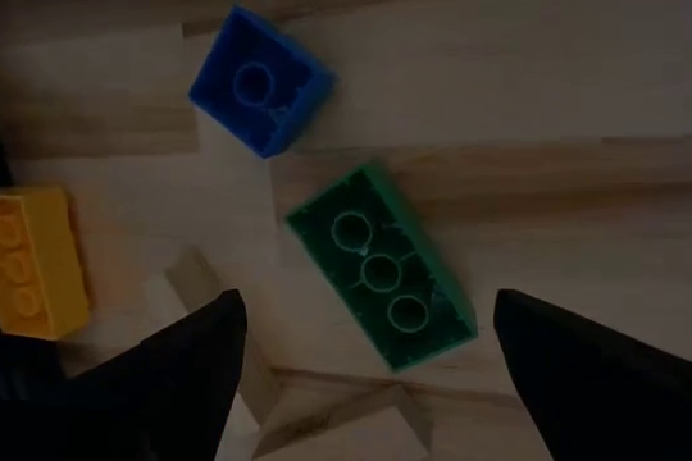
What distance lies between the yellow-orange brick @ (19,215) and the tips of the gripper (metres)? Something like 0.158 metres.
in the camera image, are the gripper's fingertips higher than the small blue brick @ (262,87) No.
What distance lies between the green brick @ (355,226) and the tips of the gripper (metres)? Something like 0.033 metres.
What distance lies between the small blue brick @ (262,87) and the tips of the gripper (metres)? Something like 0.075 metres.
